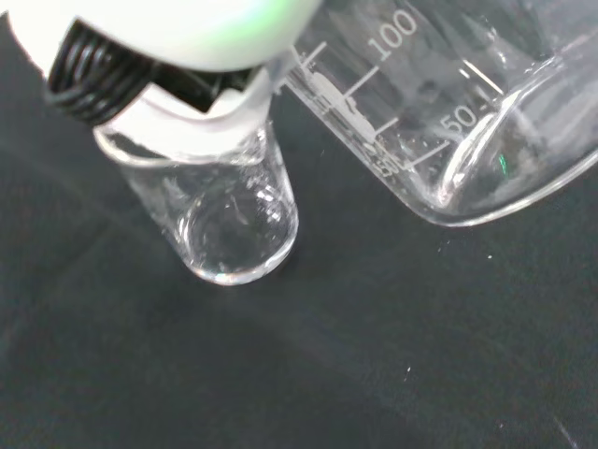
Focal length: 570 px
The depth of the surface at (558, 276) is 26.3 cm.
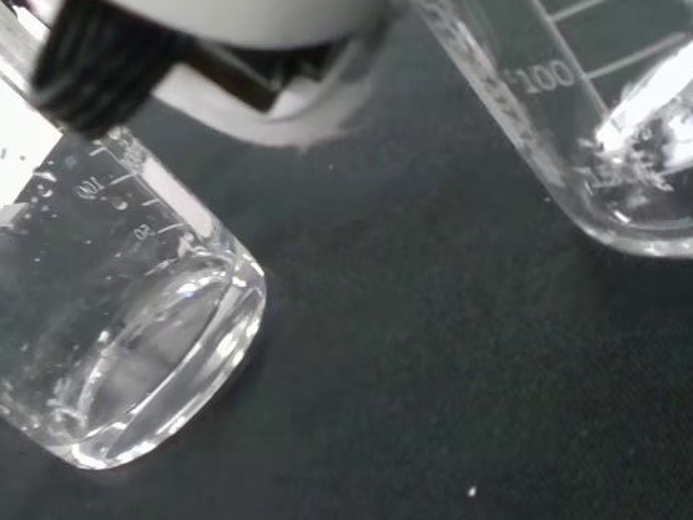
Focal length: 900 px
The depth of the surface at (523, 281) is 15.7 cm.
